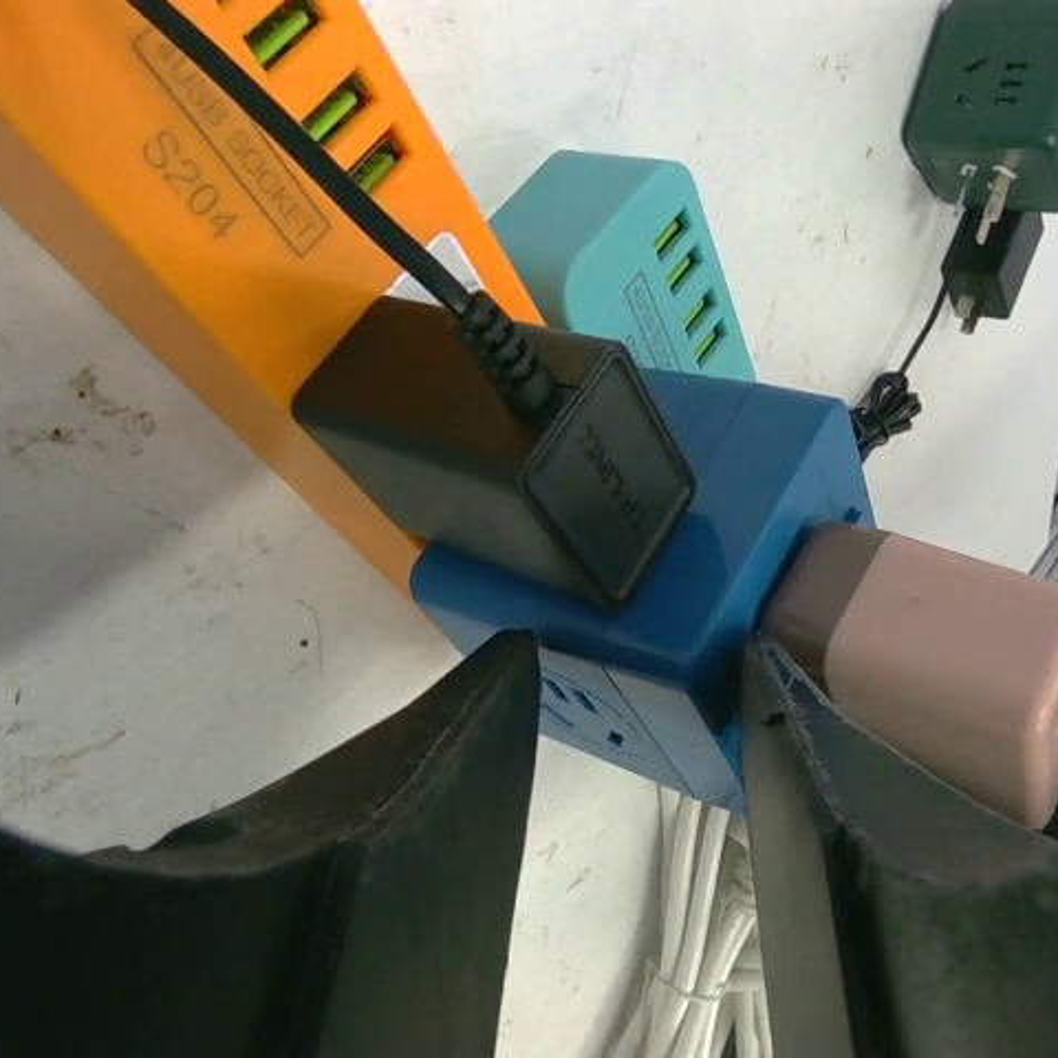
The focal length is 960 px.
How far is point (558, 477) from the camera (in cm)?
12.5
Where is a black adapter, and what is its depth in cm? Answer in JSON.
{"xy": [552, 490], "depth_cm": 12.5}
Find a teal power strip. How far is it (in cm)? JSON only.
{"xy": [605, 232], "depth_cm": 18.9}
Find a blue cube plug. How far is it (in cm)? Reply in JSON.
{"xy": [642, 660], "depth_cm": 13.8}
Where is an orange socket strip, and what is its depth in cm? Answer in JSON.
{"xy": [71, 111], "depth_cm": 11.4}
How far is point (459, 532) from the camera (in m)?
0.15
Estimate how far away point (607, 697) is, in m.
0.15
